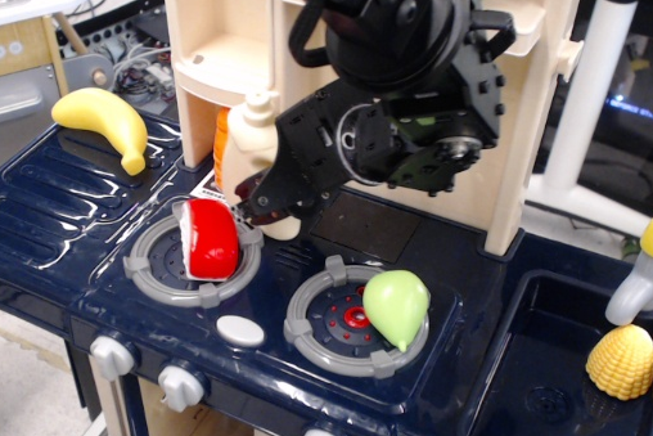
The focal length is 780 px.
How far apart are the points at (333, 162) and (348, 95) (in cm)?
3.3
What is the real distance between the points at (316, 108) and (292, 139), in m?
0.033
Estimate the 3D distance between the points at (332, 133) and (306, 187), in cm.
4.3
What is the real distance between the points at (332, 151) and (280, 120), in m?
0.038
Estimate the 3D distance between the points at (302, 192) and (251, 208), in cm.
3.1
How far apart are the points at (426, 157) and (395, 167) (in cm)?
2.5
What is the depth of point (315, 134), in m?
0.390
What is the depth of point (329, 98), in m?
0.375
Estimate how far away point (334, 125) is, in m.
0.375
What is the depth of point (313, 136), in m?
0.393
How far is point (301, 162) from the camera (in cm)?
41.2
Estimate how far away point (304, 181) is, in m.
0.413
